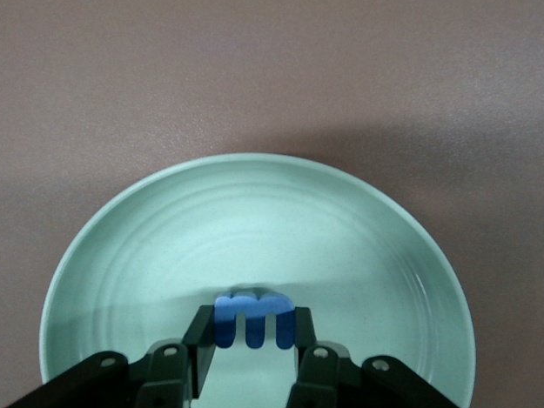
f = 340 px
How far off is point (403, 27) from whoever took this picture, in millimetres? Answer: Looks like 155 millimetres.
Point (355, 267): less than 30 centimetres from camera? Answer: yes
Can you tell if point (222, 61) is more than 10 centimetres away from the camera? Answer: yes
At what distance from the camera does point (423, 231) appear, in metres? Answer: 0.139 metres from the camera.
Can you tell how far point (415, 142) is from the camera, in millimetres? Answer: 162 millimetres or so.
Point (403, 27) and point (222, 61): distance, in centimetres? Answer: roughly 8.5 centimetres
